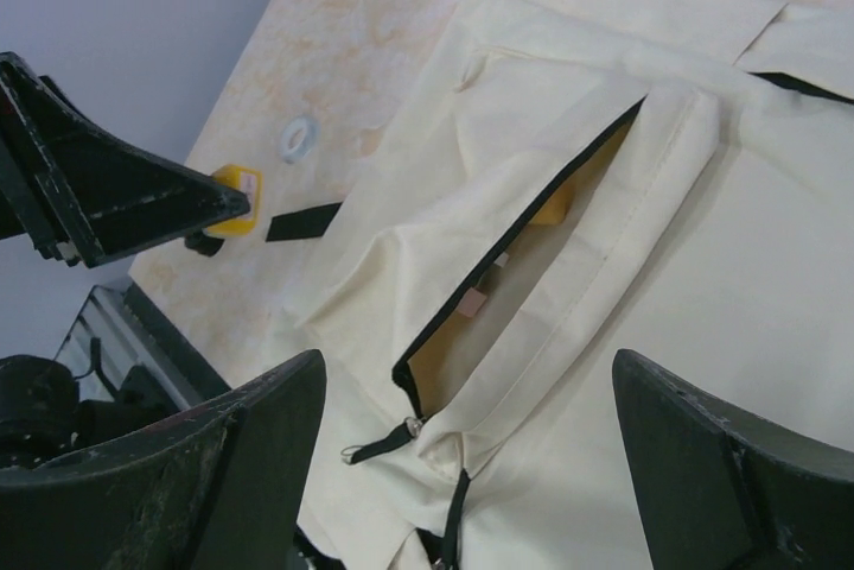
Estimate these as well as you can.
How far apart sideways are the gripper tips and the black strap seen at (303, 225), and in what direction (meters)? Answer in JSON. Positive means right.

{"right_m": -0.153}

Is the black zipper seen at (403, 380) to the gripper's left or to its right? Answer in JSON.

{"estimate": "left"}

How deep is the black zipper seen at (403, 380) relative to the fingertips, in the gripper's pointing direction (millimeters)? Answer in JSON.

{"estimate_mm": 49}

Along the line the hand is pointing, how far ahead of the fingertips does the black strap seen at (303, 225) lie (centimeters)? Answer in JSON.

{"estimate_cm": 25.1}

